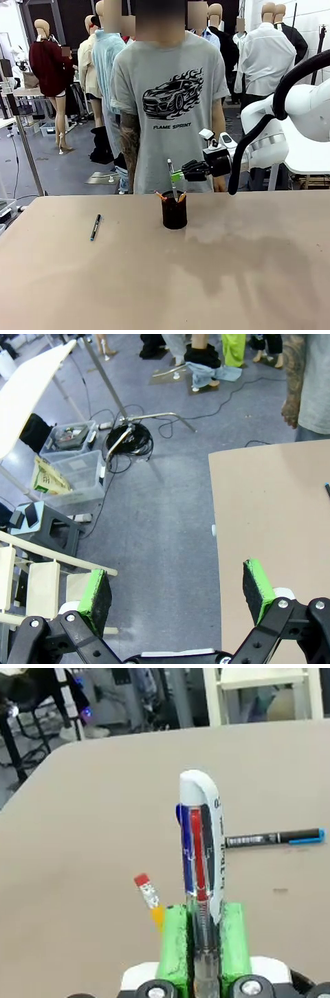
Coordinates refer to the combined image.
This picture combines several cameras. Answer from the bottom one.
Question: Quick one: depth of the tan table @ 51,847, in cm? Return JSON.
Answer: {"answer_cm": 52.7}

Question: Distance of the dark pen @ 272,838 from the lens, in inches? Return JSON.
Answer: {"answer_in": 17.2}

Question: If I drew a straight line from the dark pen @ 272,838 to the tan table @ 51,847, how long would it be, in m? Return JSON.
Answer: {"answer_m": 0.258}

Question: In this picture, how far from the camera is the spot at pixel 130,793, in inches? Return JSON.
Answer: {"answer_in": 23.0}

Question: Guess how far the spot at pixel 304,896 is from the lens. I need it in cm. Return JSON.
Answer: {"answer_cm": 37.3}

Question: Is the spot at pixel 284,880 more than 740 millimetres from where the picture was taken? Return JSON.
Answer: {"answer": false}

